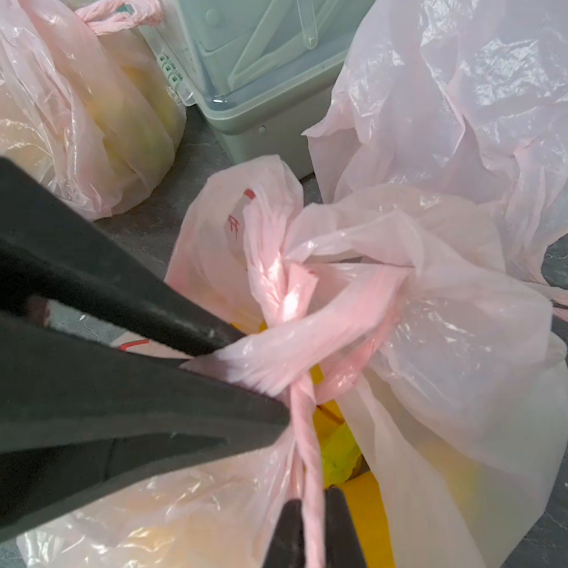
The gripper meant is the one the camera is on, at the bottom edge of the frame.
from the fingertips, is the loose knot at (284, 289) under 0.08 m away Yes
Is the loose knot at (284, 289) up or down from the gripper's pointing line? Up
